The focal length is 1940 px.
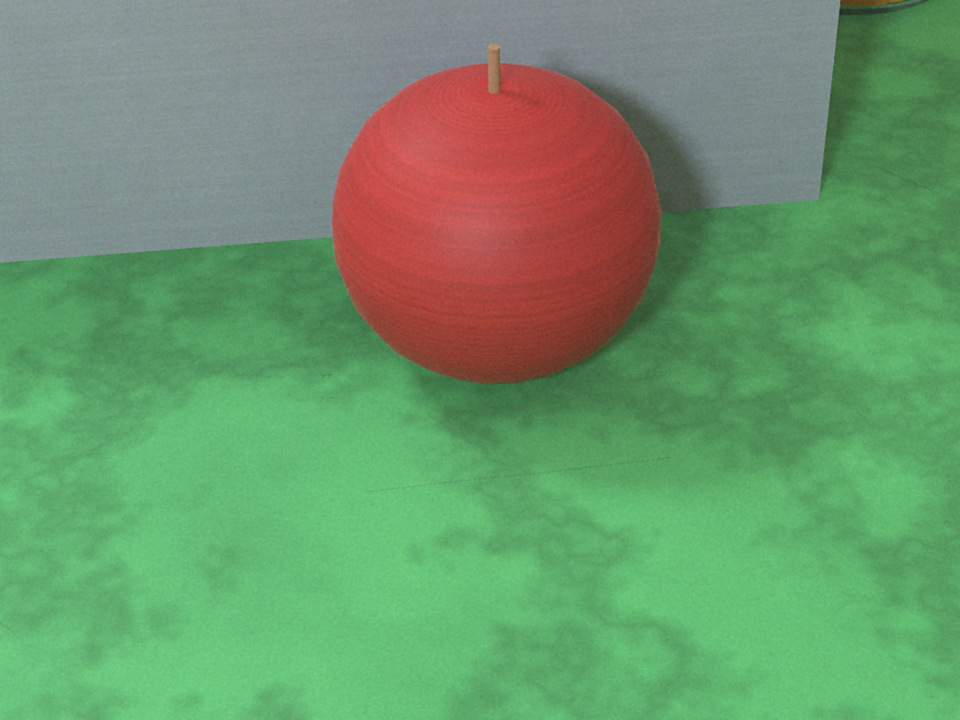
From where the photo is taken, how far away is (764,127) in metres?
0.47

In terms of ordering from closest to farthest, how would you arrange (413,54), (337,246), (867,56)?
(337,246) → (413,54) → (867,56)

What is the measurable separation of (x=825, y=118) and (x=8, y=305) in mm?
202

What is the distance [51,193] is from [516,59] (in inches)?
4.53

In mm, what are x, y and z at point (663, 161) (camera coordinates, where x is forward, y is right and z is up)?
(475, 45, 49)

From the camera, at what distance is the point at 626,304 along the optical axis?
16.08 inches

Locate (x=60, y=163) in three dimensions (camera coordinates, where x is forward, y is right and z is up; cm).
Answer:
(45.6, -9.9, 4.6)

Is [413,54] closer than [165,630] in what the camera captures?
No

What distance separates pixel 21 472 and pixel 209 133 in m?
0.10

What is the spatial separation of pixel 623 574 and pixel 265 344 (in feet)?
0.36

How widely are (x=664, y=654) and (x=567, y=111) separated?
0.11 meters

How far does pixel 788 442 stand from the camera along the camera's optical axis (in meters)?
0.41

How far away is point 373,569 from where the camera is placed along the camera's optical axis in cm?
38.4

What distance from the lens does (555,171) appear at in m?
0.39

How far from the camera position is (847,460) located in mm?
408

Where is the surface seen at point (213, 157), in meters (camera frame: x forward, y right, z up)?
(0.460, -0.063, 0.048)

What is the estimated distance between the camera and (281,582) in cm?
38.2

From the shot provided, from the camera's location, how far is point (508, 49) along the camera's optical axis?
0.45 meters

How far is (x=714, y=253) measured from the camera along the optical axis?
0.47 meters

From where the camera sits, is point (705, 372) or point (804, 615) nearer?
point (804, 615)

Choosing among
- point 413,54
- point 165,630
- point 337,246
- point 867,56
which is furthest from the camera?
point 867,56

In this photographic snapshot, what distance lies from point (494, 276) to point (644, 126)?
0.315ft

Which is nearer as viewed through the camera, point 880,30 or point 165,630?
point 165,630
